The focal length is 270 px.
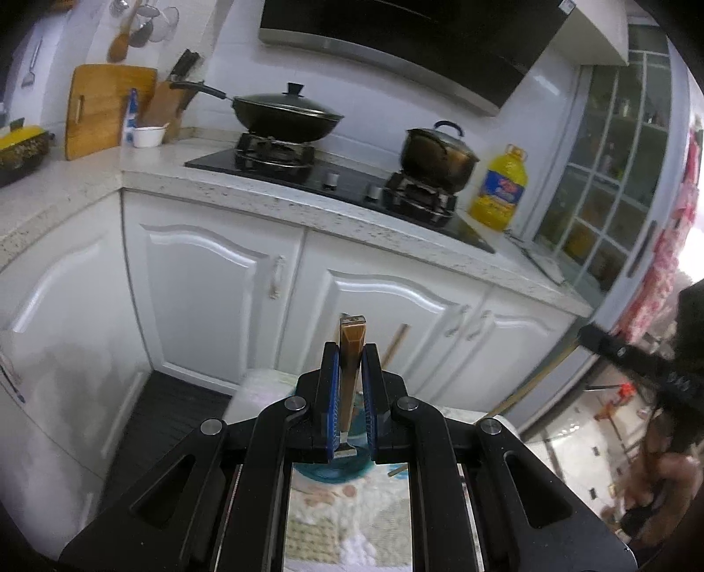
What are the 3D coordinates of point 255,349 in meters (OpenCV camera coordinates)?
(-0.243, 0.163, 0.674)

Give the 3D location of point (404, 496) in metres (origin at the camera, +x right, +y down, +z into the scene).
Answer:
(0.084, 0.314, 0.314)

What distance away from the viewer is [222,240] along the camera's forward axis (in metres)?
0.501

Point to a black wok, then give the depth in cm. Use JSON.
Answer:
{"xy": [286, 115], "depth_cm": 53.5}

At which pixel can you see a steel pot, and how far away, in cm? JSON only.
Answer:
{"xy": [436, 154], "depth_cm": 60.3}

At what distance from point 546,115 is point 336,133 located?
0.934 meters

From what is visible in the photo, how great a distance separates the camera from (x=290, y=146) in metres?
0.699

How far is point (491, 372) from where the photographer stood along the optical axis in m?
0.773

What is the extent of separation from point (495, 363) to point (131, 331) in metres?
1.111

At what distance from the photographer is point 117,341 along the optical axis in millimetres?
521

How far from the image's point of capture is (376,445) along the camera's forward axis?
0.212 feet

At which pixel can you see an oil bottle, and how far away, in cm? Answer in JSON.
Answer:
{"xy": [500, 187], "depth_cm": 83.2}

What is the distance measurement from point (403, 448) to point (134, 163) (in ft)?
2.282

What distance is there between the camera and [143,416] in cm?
62.8

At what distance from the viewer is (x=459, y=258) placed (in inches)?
20.05

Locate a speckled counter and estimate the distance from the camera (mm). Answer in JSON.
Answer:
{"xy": [273, 200], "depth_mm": 439}

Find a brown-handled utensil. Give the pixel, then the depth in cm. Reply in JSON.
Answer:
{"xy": [352, 348], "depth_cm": 10.9}

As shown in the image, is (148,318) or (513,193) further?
(513,193)

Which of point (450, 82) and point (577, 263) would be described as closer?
point (450, 82)

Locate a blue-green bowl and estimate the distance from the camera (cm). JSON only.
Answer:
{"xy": [328, 473], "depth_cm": 23.8}

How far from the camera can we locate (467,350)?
0.700 m

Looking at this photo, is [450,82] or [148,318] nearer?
[148,318]

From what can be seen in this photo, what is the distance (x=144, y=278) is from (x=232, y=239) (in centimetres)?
29.8
